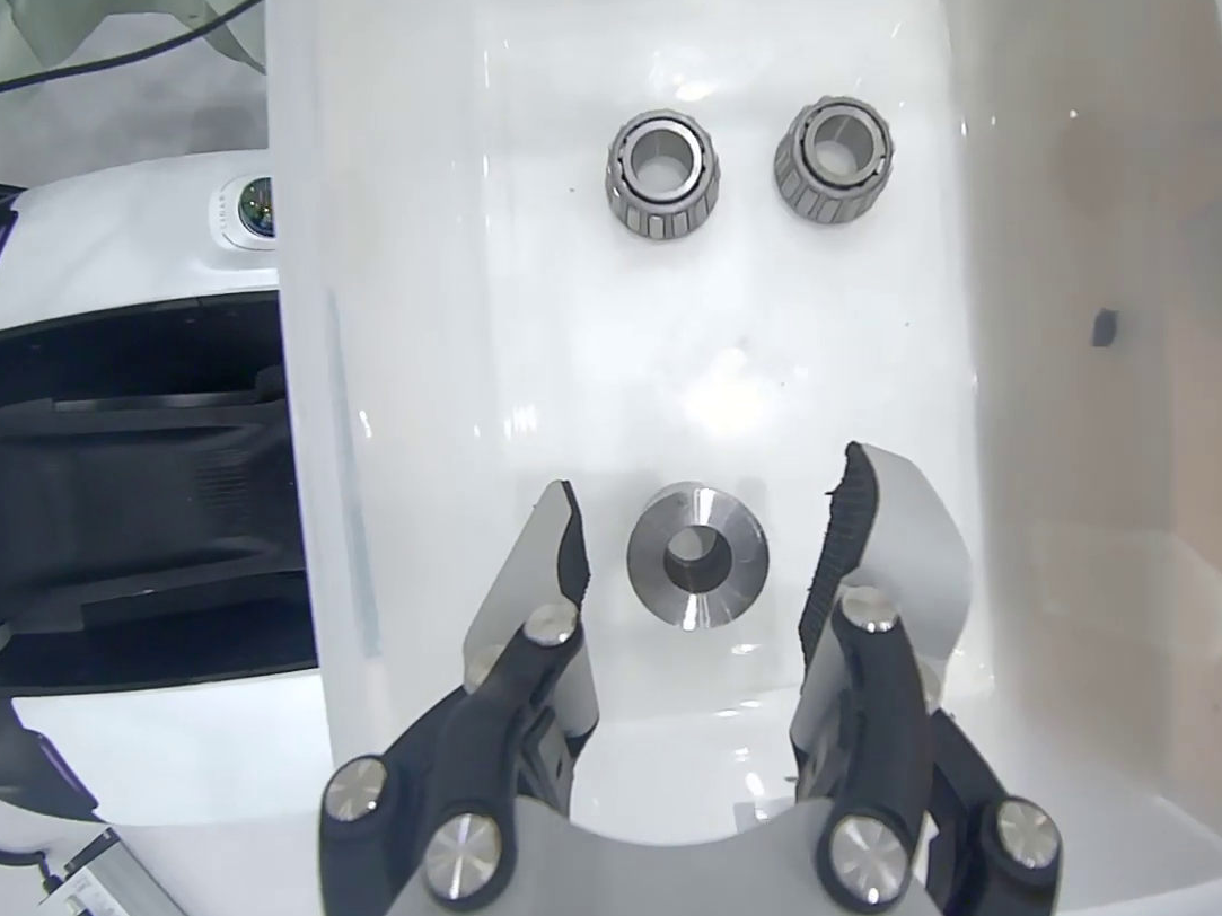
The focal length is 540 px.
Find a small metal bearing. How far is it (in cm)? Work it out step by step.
Position in the image: (836, 150)
Endpoints: (805, 218), (862, 103)
Size in pixels = √((862 - 805)² + (218 - 103)²) = 128 px
Actual size ≈ 3.9 cm
Distance = focal length · actual size / size in pixels = 540 · 3.9 / 128 = 16.5 cm
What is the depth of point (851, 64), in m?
0.18
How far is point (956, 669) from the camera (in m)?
0.19
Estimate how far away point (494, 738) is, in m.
0.07
